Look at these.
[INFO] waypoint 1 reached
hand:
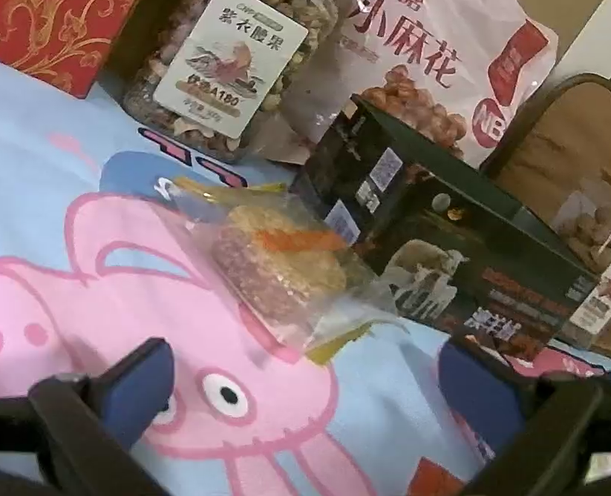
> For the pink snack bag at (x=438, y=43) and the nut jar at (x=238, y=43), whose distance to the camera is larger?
the pink snack bag
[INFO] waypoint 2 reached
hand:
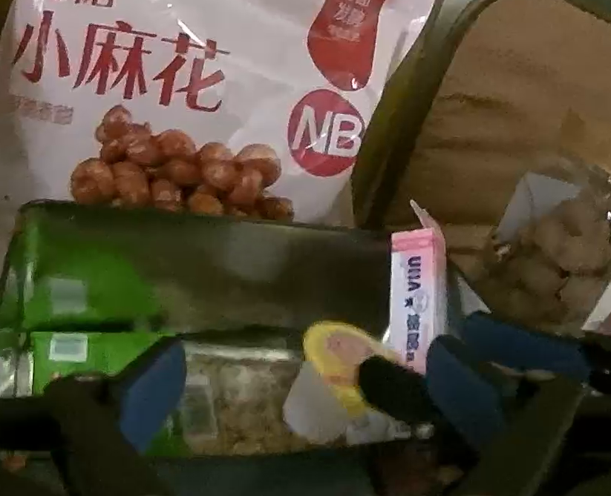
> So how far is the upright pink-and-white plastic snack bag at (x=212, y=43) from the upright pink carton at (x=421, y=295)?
15.2 centimeters
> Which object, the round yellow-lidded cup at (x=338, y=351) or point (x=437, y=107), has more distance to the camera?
point (x=437, y=107)
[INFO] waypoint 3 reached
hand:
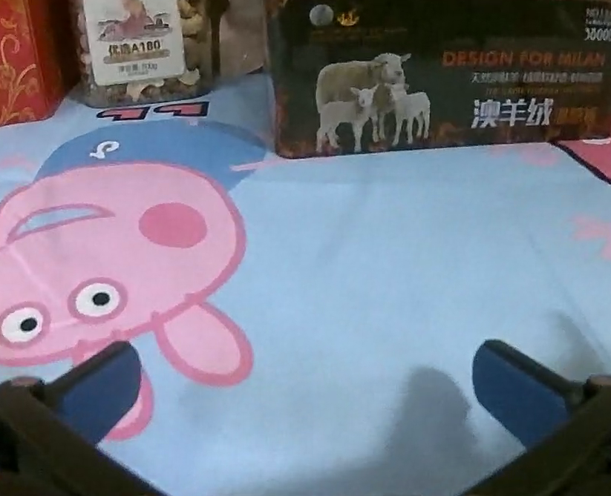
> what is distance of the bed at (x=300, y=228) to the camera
22.7 centimeters
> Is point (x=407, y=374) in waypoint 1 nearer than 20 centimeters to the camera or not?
no
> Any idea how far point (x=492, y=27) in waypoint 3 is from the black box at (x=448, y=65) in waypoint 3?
3.0 centimeters
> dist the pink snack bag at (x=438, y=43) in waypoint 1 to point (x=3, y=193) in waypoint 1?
32.6 centimeters
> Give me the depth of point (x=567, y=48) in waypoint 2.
33.8 centimeters
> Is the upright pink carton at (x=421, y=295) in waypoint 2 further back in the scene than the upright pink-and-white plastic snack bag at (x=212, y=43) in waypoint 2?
yes
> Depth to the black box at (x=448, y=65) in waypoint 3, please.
25.5 centimeters
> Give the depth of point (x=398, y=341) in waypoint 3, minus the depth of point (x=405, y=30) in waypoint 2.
-11.1 centimeters
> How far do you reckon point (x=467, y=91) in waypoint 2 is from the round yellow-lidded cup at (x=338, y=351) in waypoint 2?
20.7 centimeters
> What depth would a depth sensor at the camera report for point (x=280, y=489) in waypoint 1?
17.0 centimeters
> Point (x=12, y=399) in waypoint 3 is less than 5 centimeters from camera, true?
no
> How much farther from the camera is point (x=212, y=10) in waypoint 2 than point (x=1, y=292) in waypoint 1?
6.7 centimeters
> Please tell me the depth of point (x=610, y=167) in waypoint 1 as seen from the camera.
45.5 centimeters
